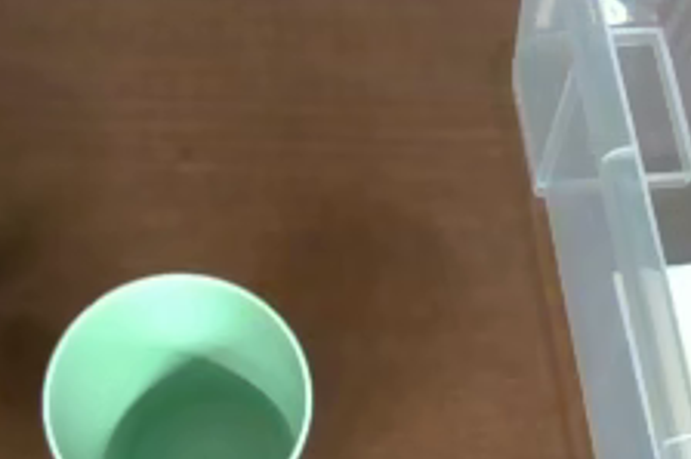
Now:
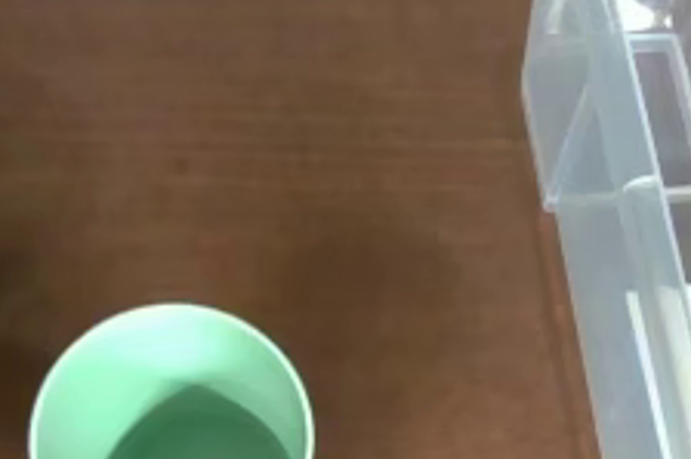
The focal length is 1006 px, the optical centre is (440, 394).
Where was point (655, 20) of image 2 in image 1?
[640, 14]
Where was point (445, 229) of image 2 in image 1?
[440, 214]
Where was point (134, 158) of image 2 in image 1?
[141, 146]
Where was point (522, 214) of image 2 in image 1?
[514, 199]
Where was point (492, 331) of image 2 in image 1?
[484, 310]
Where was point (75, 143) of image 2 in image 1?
[85, 132]
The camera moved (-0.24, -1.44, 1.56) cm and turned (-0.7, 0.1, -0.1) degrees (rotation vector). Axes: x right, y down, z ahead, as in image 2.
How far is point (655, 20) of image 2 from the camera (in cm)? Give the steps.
Same point in image 1: (640, 14)
Lens distortion: small
Without the rotation = (640, 14) rotated by (0.7, -0.1, 0.1) degrees = (640, 0)
Shift in y = 0 - 20 = -20 px
Pixels from centre = 0 - 394 = -394 px
Depth = (focal length · move down - pixels from centre · move ahead) / shift = (1006 · (-1.44) - (-394) · 1.56) / (-20) = (-1448.64 - (-614.64)) / (-20) = -834 / (-20) = 41.7 cm
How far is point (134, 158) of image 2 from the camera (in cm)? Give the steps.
Same point in image 1: (141, 146)
Lens distortion: small
Without the rotation = (141, 146) rotated by (0.7, -0.1, 0.1) degrees = (139, 132)
Shift in y = 132 - 158 = -26 px
Pixels from centre = 132 - 394 = -262 px
Depth = (focal length · move down - pixels from centre · move ahead) / shift = (1006 · (-1.44) - (-262) · 1.56) / (-26) = (-1448.64 - (-408.72)) / (-26) = -1039.92 / (-26) = 40.0 cm
